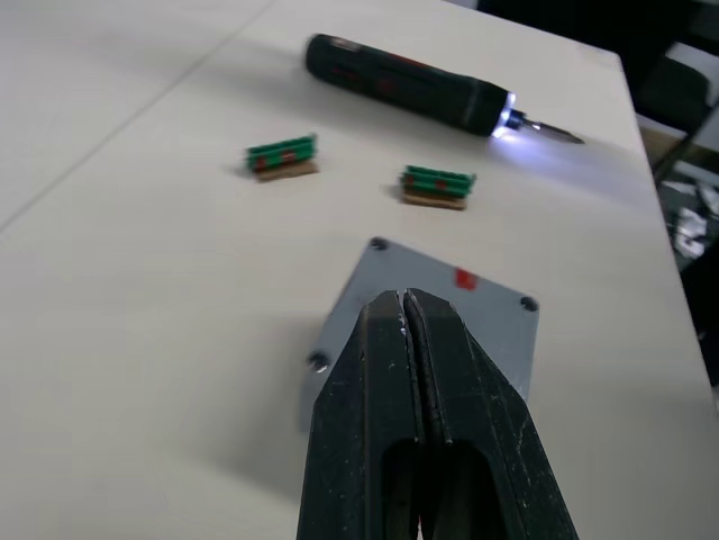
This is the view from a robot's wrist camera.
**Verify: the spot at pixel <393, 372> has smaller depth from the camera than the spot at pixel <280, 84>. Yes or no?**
Yes.

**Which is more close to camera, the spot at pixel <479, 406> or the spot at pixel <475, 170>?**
The spot at pixel <479, 406>.

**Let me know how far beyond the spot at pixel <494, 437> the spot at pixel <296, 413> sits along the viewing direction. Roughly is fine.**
0.12 m.

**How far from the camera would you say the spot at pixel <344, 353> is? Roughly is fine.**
0.07 m.

